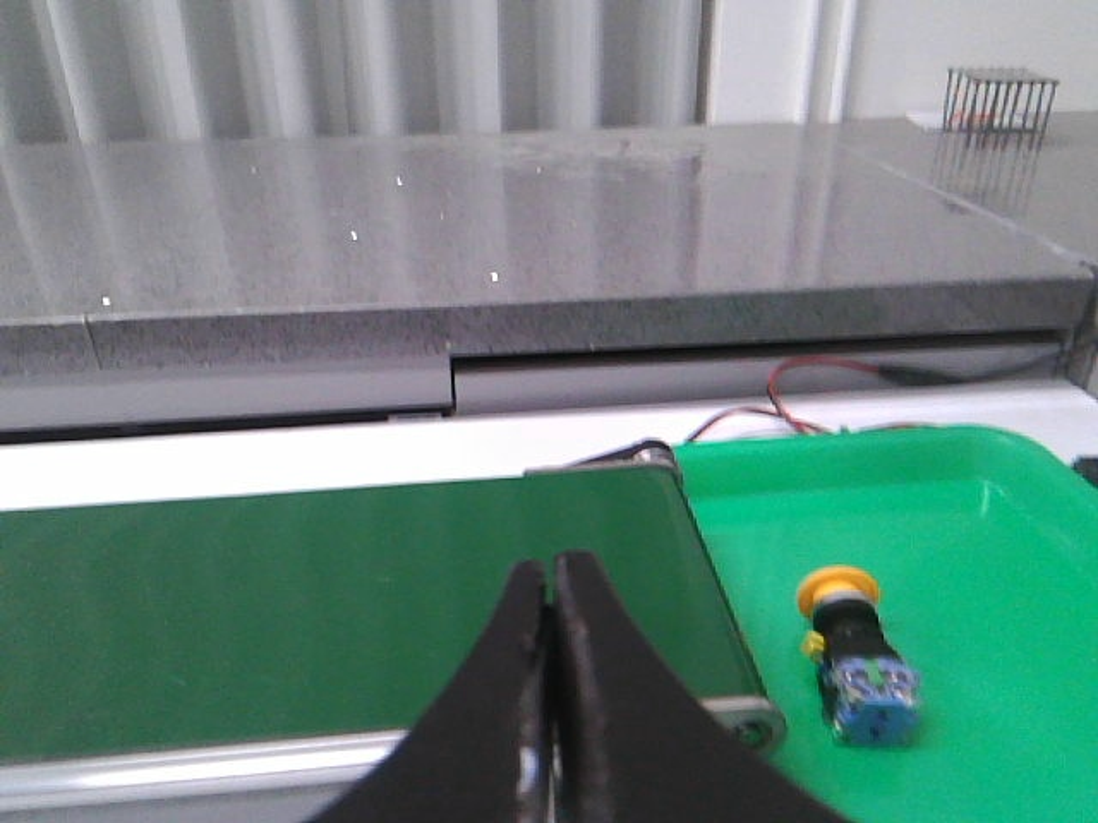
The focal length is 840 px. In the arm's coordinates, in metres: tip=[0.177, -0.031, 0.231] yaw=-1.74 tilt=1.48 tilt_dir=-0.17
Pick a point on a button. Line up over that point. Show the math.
Button: at (858, 660)
Going straight down, the gripper lands: below the image
Offset right in the image ≈ 0.126 m
Offset up in the image ≈ 0.189 m
Image right, in the arm's axes = (cos(yaw), sin(yaw)) = (cos(-1.74), sin(-1.74)) = (-0.168, -0.986)
Image up, in the arm's axes = (-sin(yaw), cos(yaw)) = (0.986, -0.168)
Move = offset right · image right + offset up · image up = 0.126 · (-0.168, -0.986) + 0.189 · (0.986, -0.168) = (0.165, -0.156) m
Goal = tip + move = (0.177, -0.031) + (0.165, -0.156) = (0.342, -0.187) m
Length of the move = √(0.165² + (-0.156)²) = 0.227 m
Lined up already (within 0.02 m)? 0.227 ≥ 0.02, so no
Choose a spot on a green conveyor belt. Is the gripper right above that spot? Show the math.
Green conveyor belt: at (343, 600)
Going straight down, the gripper lands: below the image
Offset right in the image ≈ -0.091 m
Offset up in the image ≈ 0.184 m
Image right, in the arm's axes = (cos(yaw), sin(yaw)) = (cos(-1.74), sin(-1.74)) = (-0.168, -0.986)
Image up, in the arm's axes = (-sin(yaw), cos(yaw)) = (0.986, -0.168)
Move = offset right · image right + offset up · image up = -0.091 · (-0.168, -0.986) + 0.184 · (0.986, -0.168) = (0.197, 0.059) m
Goal = tip + move = (0.177, -0.031) + (0.197, 0.059) = (0.374, 0.028) m
Length of the move = √(0.197² + 0.059²) = 0.206 m
Lined up (within 0.02 m)? 0.206 ≥ 0.02, so no
